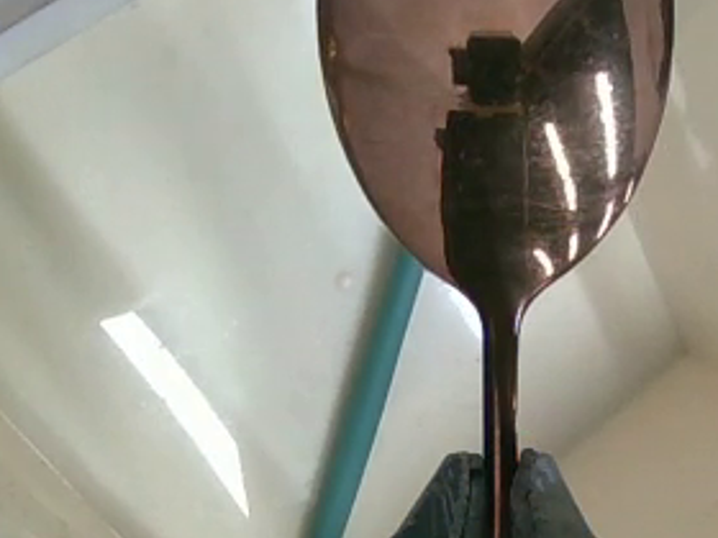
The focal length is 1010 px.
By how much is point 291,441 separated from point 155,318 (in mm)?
43

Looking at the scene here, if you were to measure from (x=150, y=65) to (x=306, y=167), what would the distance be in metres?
0.04

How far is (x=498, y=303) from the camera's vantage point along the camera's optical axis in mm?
117

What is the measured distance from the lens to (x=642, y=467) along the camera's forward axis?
24.4 cm

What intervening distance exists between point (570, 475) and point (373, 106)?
0.17 meters

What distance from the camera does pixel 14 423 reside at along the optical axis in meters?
0.21

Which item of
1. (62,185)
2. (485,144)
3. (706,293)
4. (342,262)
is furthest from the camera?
(706,293)

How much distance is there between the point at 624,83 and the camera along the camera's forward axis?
0.370ft

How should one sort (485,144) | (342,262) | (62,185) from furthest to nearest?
(342,262)
(62,185)
(485,144)

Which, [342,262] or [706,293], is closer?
[342,262]

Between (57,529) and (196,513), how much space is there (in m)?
0.04

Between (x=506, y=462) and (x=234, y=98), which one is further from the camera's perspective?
(x=234, y=98)

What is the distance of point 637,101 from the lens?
0.375ft

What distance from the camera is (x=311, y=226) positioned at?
0.723 ft

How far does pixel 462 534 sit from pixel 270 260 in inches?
4.77

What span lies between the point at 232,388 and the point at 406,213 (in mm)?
116

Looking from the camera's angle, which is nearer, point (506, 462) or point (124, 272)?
point (506, 462)

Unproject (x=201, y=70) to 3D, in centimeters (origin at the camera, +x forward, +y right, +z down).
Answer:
(20.4, -3.0, -3.8)

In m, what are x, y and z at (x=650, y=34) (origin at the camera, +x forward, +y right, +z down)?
(0.114, 0.033, -0.027)

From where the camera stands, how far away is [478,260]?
0.380 feet

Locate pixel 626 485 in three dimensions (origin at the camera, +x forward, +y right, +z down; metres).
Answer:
(0.243, 0.067, 0.054)

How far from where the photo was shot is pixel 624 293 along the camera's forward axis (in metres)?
0.26

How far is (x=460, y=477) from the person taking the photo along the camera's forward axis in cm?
12.9
